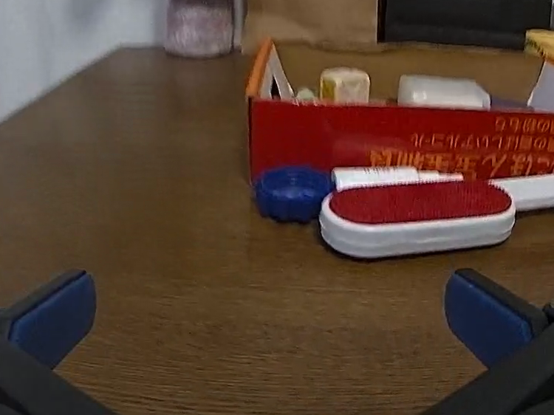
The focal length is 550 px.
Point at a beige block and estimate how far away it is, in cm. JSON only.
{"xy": [343, 83], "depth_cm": 56.6}
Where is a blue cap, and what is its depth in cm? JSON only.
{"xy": [289, 193], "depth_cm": 36.7}
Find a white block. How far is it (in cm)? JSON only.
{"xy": [440, 90], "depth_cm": 53.2}
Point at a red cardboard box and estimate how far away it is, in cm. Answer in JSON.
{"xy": [444, 143], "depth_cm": 39.4}
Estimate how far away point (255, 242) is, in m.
0.351
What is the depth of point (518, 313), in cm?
10.1
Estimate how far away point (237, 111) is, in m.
0.592
